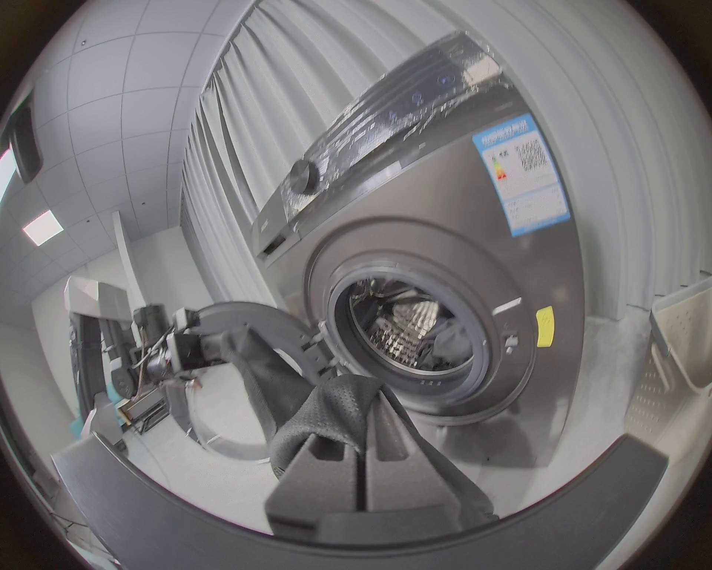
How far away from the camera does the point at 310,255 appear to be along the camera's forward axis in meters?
0.369

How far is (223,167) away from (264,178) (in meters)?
0.553

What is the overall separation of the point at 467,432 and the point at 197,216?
9.542 feet

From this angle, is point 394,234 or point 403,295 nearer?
point 394,234

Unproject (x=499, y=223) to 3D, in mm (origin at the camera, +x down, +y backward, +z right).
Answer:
(-64, -171, 151)

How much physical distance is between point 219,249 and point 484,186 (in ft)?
7.291

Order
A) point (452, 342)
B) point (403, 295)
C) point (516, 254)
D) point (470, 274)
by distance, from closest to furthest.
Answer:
point (516, 254) < point (470, 274) < point (452, 342) < point (403, 295)

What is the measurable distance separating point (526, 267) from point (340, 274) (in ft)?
0.932

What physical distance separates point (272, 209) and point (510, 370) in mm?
527

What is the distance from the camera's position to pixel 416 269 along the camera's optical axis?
26.0 centimetres

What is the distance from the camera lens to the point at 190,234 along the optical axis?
277.1 centimetres

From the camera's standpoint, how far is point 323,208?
294 mm

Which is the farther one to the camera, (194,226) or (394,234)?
(194,226)

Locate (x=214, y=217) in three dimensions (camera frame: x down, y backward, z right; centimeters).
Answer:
(-63.1, -151.4, -134.0)

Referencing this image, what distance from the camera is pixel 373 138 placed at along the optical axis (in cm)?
19.7

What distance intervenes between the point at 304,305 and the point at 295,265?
4.25 inches

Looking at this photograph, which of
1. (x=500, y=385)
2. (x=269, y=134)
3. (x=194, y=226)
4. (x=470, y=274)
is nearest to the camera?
(x=470, y=274)

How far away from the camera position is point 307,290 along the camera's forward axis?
44.1 cm

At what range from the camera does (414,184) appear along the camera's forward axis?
0.204 metres

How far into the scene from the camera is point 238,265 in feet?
5.134

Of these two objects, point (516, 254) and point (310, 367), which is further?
point (310, 367)

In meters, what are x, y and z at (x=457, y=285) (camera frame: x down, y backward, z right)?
(0.001, -0.236, 0.133)

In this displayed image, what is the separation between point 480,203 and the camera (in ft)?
0.569
